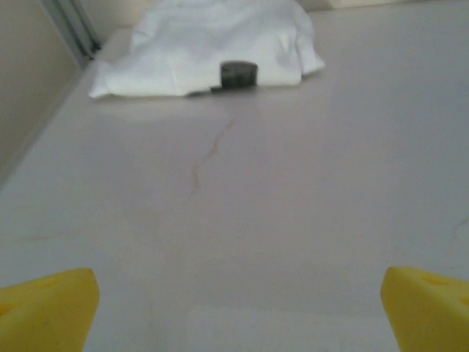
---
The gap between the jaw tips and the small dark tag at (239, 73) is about twenty-three centimetres.
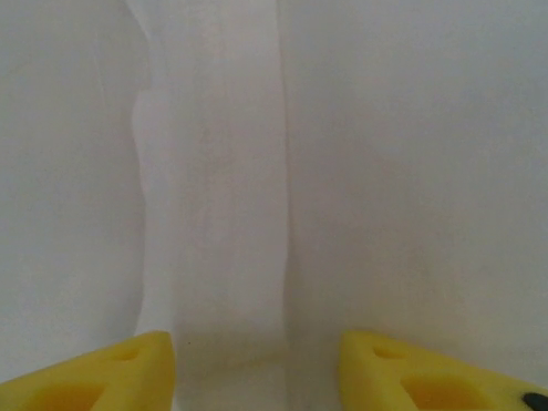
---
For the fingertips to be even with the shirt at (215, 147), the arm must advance four centimetres.
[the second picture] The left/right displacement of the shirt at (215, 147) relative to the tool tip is one centimetre left.
